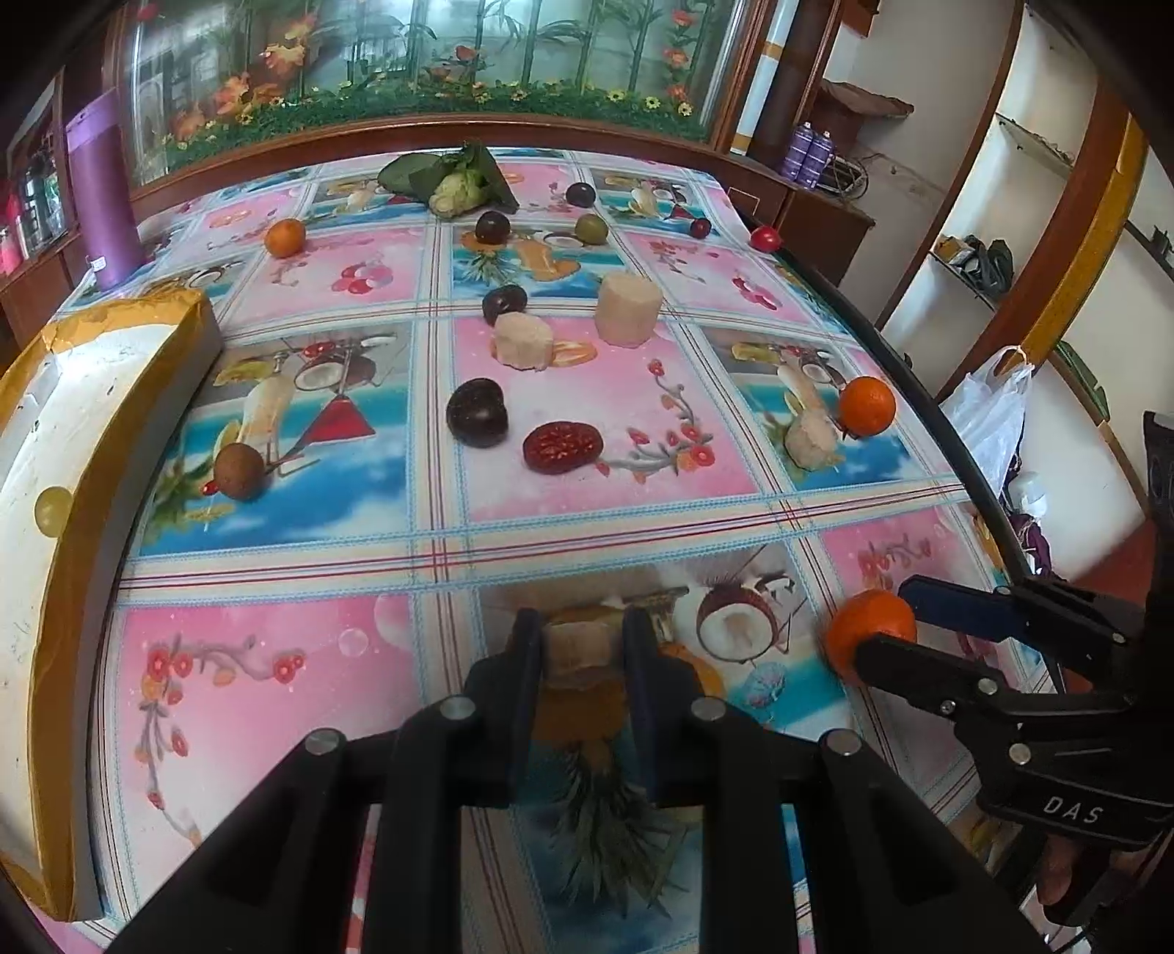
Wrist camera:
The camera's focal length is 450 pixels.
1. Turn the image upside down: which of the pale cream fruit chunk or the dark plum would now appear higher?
the pale cream fruit chunk
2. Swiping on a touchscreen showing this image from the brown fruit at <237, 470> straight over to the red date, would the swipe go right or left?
right
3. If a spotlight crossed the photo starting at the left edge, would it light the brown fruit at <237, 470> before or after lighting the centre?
before
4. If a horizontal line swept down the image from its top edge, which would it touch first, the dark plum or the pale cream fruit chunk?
the dark plum
